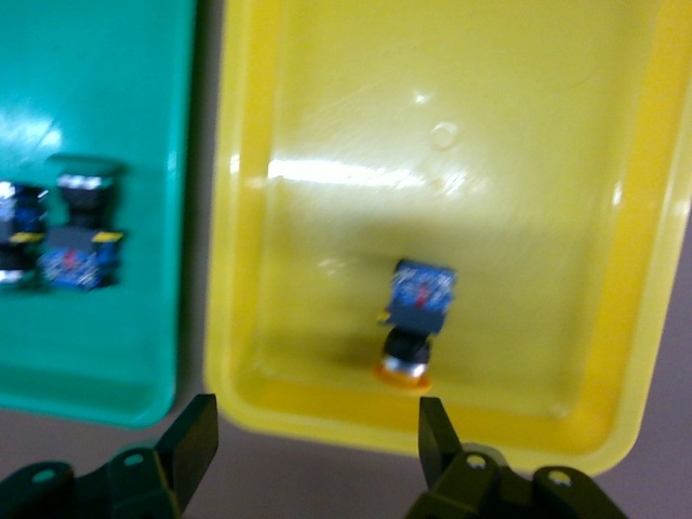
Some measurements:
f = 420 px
1. how far r the fingers from the yellow tray at (486, 131)
The yellow tray at (486, 131) sits 19.2cm from the gripper's fingertips.
